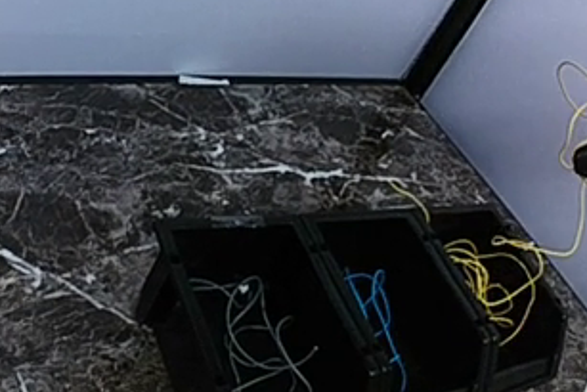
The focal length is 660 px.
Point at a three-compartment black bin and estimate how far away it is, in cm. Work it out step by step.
Location: (278, 381)
Opposite edges: (166, 370), (345, 307)
Apparent size = √((345 − 166)² + (370 − 307)²) = 190 px
Actual size ≈ 13.1 cm
Distance from the camera = focal length × actual size ÷ apparent size = 660 × 13.1 ÷ 190 = 45.5 cm
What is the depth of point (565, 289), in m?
0.708
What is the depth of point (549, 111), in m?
0.815
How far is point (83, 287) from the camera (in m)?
0.465
